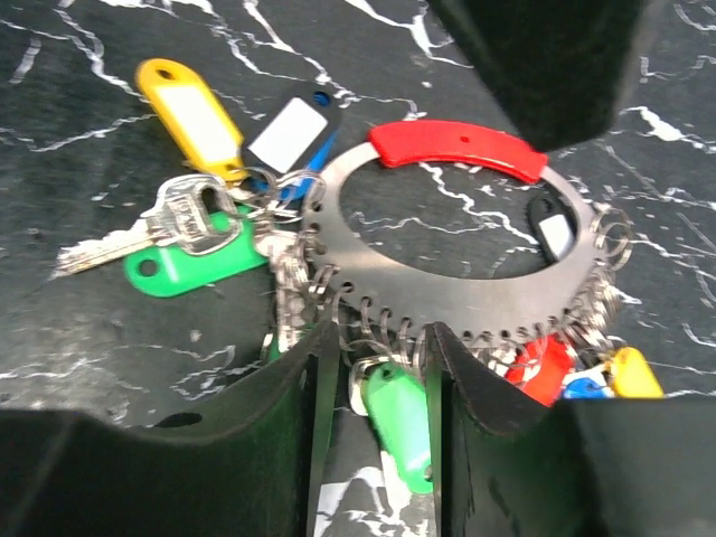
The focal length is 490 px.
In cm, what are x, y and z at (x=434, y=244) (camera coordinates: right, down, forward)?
(3.1, -1.0, 19.1)

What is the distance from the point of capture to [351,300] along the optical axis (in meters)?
0.168

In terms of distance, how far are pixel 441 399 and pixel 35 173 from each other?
0.143 metres

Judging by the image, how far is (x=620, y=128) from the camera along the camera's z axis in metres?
0.234

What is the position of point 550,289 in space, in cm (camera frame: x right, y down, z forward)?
(7.9, 0.8, 19.2)

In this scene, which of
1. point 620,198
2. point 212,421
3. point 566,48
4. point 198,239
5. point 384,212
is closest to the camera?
point 566,48

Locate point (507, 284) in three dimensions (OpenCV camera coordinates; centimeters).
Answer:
(5.9, 0.6, 18.7)

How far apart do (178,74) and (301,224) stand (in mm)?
64

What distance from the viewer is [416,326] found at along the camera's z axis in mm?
170

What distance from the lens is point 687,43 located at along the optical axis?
26.3cm

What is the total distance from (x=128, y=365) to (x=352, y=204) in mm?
92

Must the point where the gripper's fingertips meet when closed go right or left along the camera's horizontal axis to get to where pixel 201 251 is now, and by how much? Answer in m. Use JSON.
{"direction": "left", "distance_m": 0.056}

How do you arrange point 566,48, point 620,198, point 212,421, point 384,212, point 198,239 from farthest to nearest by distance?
point 620,198 → point 384,212 → point 198,239 → point 212,421 → point 566,48

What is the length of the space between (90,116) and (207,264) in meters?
0.061

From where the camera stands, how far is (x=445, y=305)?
0.176m

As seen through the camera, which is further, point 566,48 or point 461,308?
point 461,308

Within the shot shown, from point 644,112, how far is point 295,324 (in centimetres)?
21.5

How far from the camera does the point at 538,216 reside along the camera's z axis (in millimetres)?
207

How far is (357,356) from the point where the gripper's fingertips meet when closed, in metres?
0.024

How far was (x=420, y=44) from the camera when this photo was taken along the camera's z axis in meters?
0.208

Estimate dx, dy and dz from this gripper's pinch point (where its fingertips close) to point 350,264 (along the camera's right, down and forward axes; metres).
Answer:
(-0.009, -0.020, 0.022)

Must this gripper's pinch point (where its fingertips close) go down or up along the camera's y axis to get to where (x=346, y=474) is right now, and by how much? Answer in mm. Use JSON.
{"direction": "down", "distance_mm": 51}

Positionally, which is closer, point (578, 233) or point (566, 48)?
point (566, 48)

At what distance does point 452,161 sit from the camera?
201 millimetres

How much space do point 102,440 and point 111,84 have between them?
163 millimetres

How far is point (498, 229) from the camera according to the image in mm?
201
